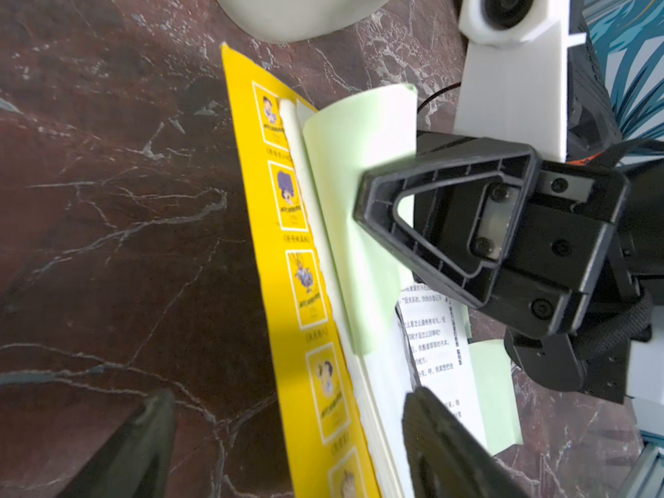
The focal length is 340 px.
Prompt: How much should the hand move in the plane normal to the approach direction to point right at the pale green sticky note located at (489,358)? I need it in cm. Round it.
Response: You'd move 17 cm right and 15 cm down.

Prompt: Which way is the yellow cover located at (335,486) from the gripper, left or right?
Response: Hmm, right.

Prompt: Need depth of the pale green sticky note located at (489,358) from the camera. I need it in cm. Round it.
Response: Roughly 29 cm.

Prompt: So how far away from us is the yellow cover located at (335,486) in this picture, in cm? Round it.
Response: It's about 9 cm away.

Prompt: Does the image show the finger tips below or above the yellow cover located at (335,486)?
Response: The finger tips appear above the yellow cover located at (335,486) in the image.

